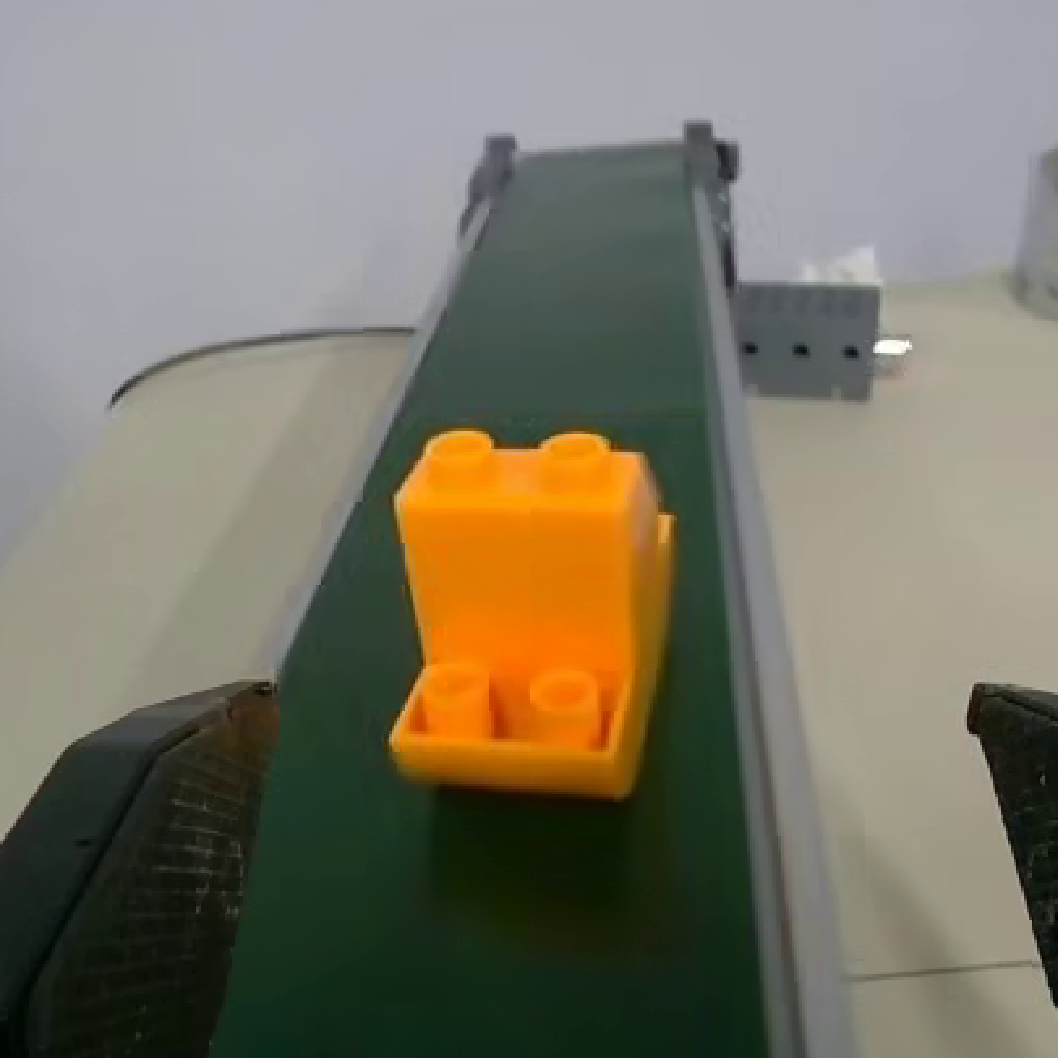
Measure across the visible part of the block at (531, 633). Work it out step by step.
Physical span ~ 4.6 cm
Edge pixels: (528, 794), (535, 449)
Span in pixels = sqrt((535 - 528)**2 + (794 - 449)**2) = 345 px
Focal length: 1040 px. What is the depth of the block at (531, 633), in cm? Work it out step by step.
Distance from the camera = focal length * physical span / span in pixels = 1040 * 4.6 / 345 = 13.9 cm
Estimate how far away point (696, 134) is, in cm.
49.6
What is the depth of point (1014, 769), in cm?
9.6
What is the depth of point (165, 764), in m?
0.076
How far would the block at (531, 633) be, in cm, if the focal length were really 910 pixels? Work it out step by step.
Distance from the camera = focal length * physical span / span in pixels = 910 * 4.6 / 345 = 12.1 cm
